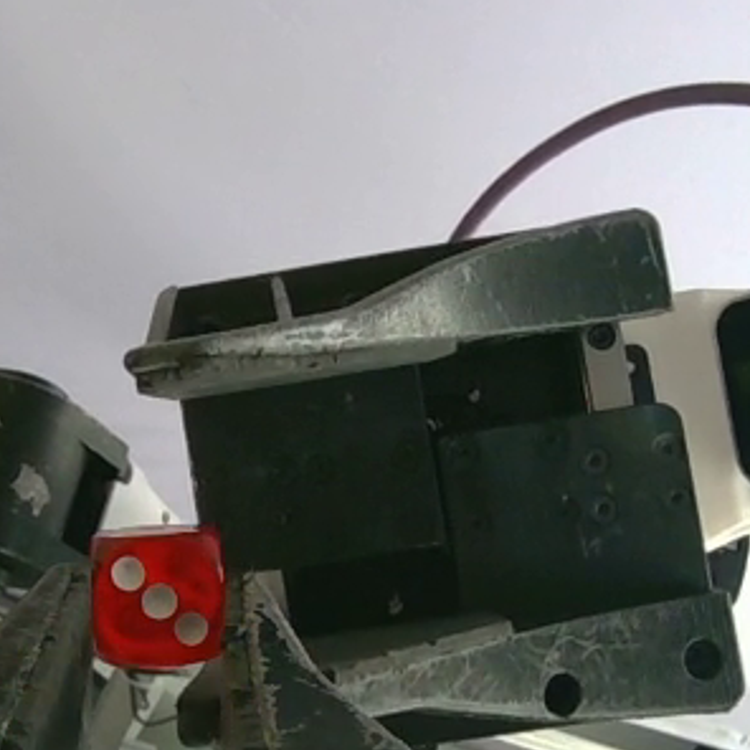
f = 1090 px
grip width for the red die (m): 0.016
